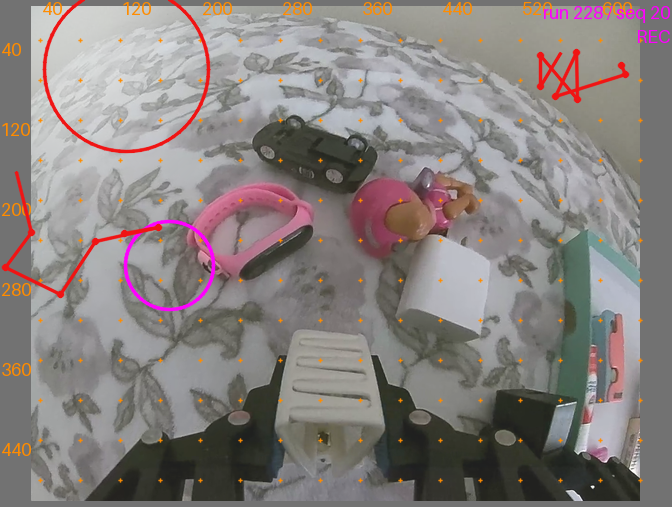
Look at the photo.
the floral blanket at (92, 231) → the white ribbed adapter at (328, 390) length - 19.5 cm.
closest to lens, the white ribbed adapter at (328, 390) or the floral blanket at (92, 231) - The white ribbed adapter.
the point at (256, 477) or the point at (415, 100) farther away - The point at (415, 100).
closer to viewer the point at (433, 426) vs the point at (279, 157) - The point at (433, 426).
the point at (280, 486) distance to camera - 10.4 cm.
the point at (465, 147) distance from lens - 21.0 cm.
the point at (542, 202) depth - 19.9 cm.
